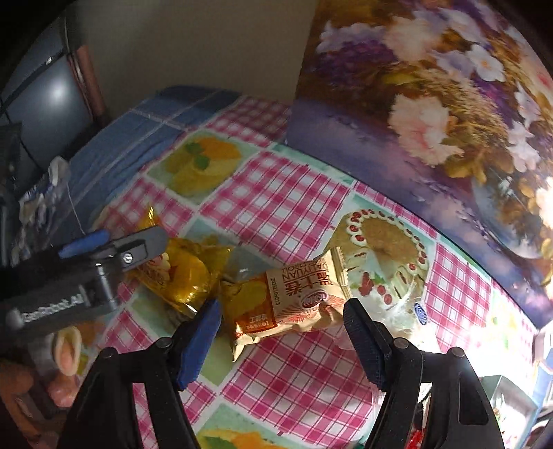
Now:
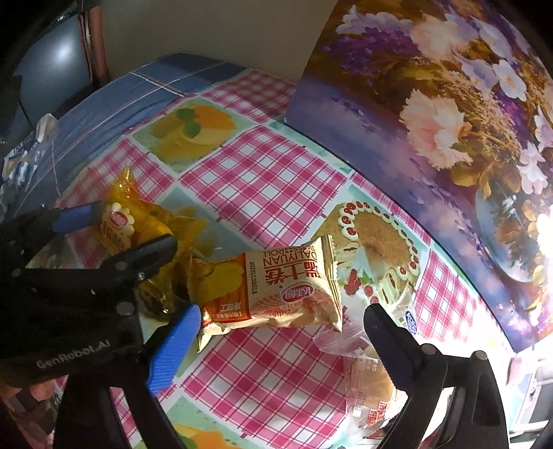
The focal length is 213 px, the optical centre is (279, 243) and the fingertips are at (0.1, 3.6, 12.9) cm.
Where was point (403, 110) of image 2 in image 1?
[390, 116]
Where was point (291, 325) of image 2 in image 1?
[312, 329]
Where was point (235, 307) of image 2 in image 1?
[262, 318]
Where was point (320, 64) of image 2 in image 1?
[309, 84]
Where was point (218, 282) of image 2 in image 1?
[245, 299]
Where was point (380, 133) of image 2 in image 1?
[374, 142]
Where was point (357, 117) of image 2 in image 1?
[351, 131]
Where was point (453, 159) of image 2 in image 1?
[445, 154]
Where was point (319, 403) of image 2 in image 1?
[346, 397]
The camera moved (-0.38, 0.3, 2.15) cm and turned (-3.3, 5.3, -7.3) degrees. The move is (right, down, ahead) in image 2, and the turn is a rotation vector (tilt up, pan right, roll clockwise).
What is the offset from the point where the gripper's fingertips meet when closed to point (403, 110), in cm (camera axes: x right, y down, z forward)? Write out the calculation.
Same point in image 1: (390, 116)
Lens distortion: too large to triangulate
Depth ≈ 15.0 cm
Right of the camera ≈ 11.9 cm
Down from the camera ≈ -12.8 cm
From the fingertips = (right, down, depth) − fingertips = (11.9, -12.8, 15.0) − (0.1, 3.6, 12.9) = (11.8, -16.4, 2.1) cm
If I closed now, would that point be between the fingertips? no
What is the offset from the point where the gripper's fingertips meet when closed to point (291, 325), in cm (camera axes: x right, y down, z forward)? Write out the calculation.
Same point in image 1: (312, 329)
Lens distortion: small
Without the rotation = (312, 329) rotated by (3.3, -5.3, 7.3) degrees = (282, 317)
Parallax in x = 282 − 291 = -9 px, too small to triangulate
Depth ≈ 12.5 cm
Right of the camera ≈ 0.7 cm
Down from the camera ≈ 5.1 cm
From the fingertips = (right, down, depth) − fingertips = (0.7, 5.1, 12.5) − (0.1, 3.6, 12.9) = (0.6, 1.5, -0.4) cm
If I closed now, would that point be between the fingertips? maybe
